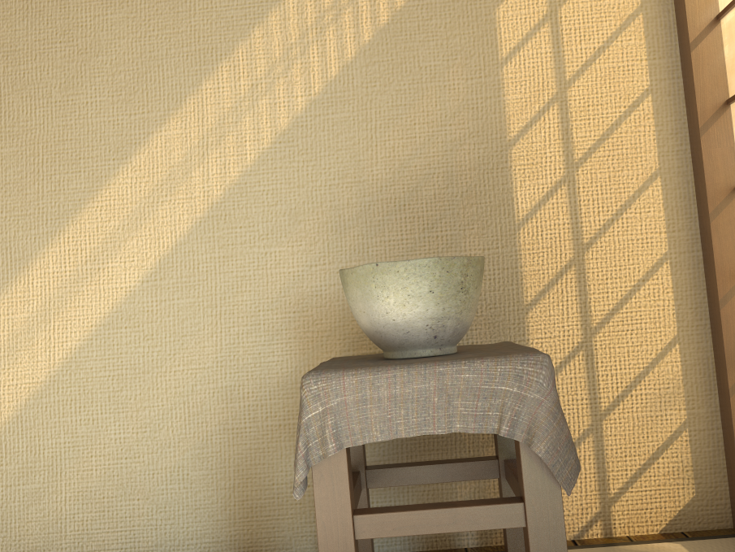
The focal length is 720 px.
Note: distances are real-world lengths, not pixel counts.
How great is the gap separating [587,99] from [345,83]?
737 millimetres

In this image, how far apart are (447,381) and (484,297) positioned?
71cm

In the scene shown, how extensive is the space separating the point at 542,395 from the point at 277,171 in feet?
3.70

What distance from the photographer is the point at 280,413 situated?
2183mm

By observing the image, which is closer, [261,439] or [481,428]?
[481,428]

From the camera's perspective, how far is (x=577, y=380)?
214 cm

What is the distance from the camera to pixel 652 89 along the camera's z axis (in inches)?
85.2

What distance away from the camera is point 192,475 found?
86.2 inches

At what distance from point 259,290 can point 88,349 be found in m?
0.56

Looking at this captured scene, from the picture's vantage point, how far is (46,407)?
223 cm

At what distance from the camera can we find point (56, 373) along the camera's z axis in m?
2.23

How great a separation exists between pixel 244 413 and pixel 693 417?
134 cm

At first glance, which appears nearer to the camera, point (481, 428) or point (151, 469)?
point (481, 428)

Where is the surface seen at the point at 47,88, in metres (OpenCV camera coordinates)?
(-1.01, -0.59, 2.27)

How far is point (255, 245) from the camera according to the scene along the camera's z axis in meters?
2.21

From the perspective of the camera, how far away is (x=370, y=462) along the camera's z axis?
2.16 meters

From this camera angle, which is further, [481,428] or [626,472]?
[626,472]

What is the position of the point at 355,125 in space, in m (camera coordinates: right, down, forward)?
(-0.04, -0.46, 2.21)

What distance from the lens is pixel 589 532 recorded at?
2.11 m

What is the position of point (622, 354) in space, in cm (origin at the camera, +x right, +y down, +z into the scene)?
(76, 23, 213)

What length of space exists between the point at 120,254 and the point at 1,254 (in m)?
0.38
